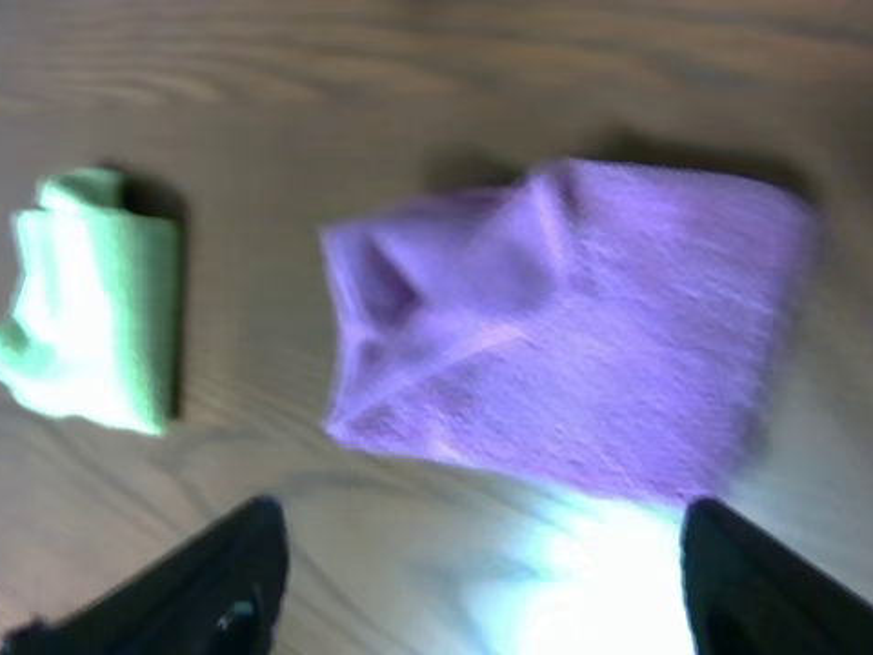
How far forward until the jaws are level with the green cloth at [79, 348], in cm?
24.4
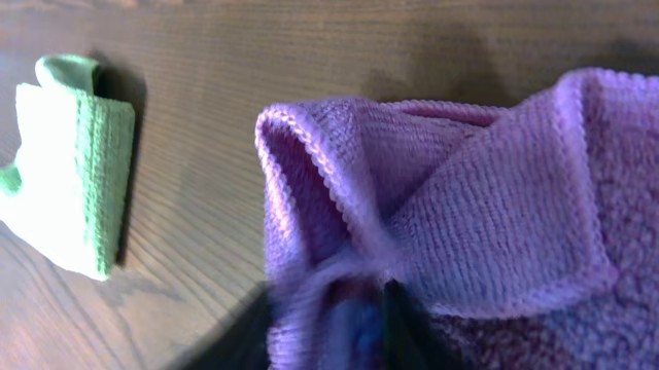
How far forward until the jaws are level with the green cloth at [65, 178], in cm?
13.1
